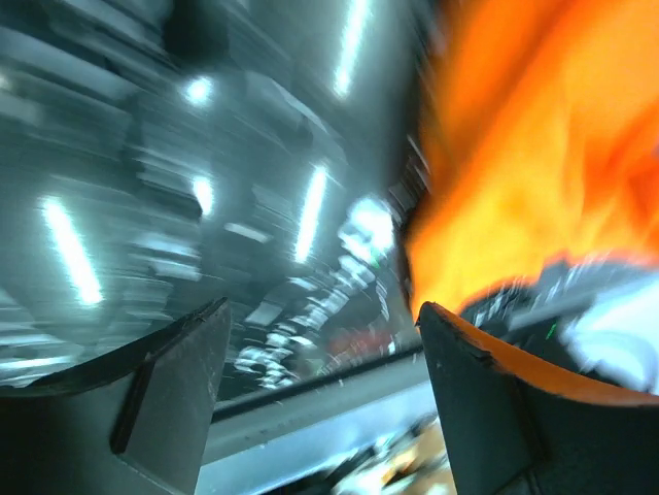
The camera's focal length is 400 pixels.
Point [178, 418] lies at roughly 97 millimeters from the camera.
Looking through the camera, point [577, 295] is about 497 millimeters away.
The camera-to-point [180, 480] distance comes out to 99 millimeters.
